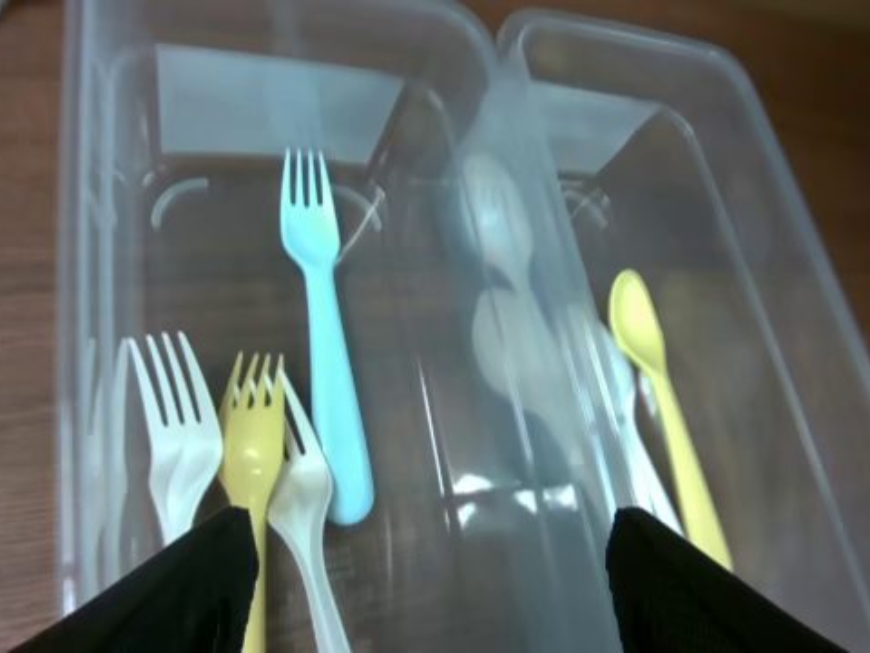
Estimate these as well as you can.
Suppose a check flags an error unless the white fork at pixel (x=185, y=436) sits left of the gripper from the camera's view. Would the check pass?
yes
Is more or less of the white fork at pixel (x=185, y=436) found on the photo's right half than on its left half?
less
